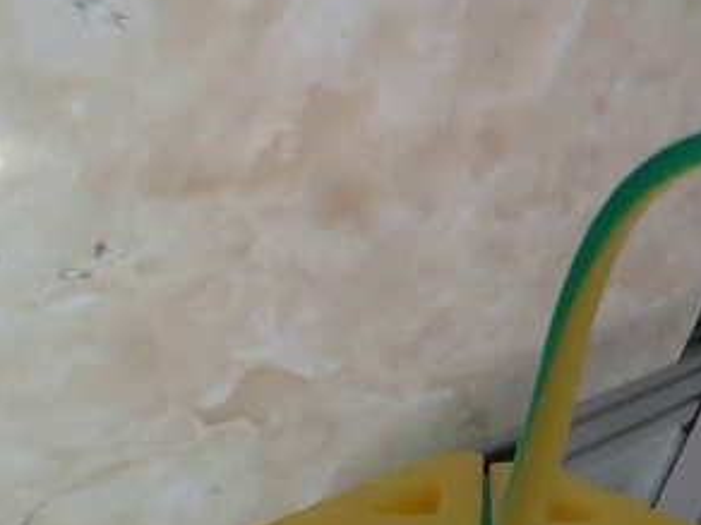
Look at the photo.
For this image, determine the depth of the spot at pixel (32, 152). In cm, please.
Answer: 24.7 cm
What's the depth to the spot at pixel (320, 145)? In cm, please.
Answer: 30.7 cm
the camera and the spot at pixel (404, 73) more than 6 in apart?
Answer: Yes
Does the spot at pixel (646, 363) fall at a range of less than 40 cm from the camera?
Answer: No
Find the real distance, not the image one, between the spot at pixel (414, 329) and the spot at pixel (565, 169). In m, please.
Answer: 0.096 m
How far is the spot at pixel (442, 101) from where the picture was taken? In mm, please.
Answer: 332 mm
